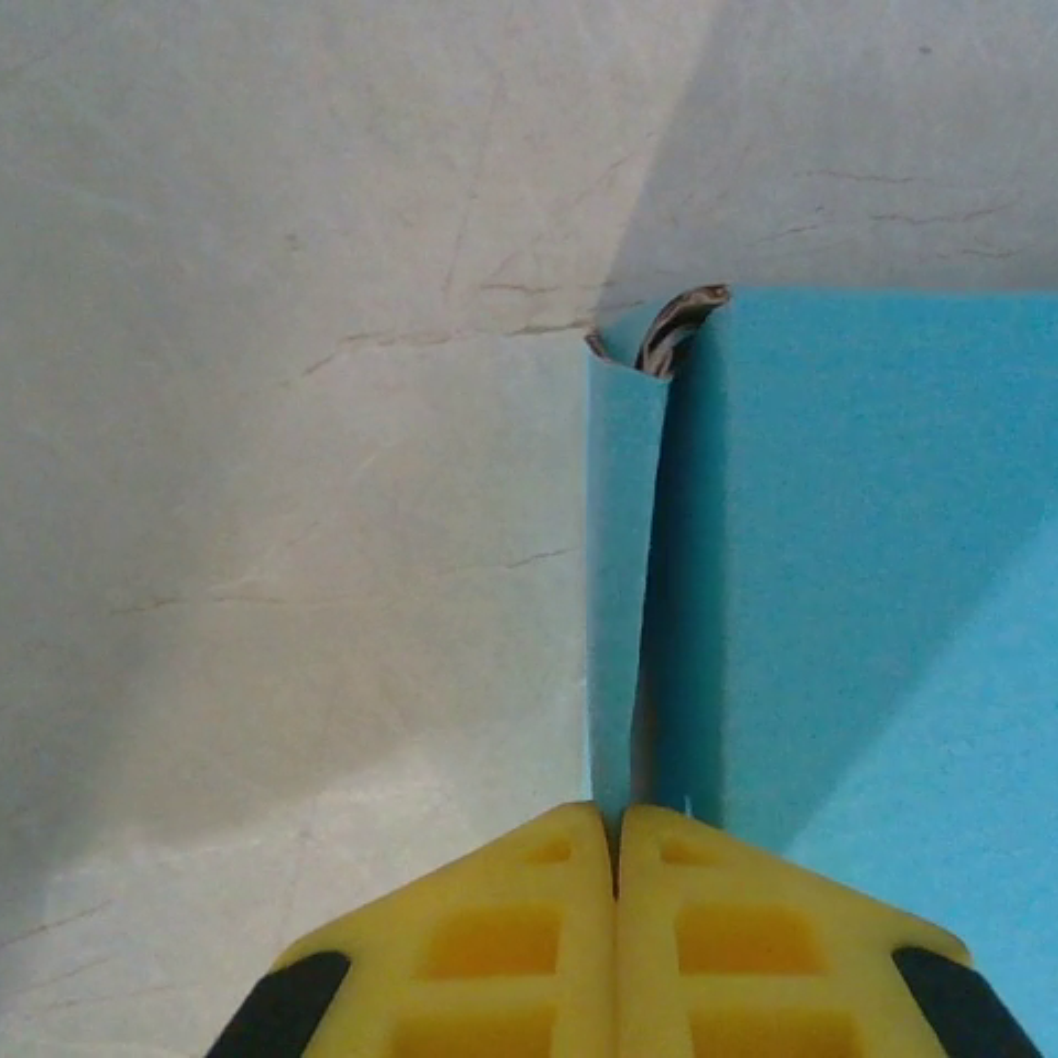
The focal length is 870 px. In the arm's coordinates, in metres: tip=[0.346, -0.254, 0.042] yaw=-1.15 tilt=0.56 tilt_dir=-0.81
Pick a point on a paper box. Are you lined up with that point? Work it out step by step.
Paper box: pixel (627, 552)
Going straight down, the gripper lands at: (522, 762)
Gap right in the picture ~ 0.006 m
Gap up in the picture ~ 0.031 m
Picture right, in the arm's axes = (cos(yaw), sin(yaw)) = (cos(-1.15), sin(-1.15)) = (0.408, -0.913)
Picture up, in the arm's axes = (-sin(yaw), cos(yaw)) = (0.913, 0.408)
Move = gap right * picture right + gap up * picture up = 0.006 * (0.408, -0.913) + 0.031 * (0.913, 0.408) = (0.031, 0.007) m
New position = tip + move = (0.346, -0.254) + (0.031, 0.007) = (0.377, -0.247) m
Length of the move = sqrt(0.031**2 + 0.007**2) = 0.032 m
Lined up (within 0.02 m)? 0.032 >= 0.02, so no
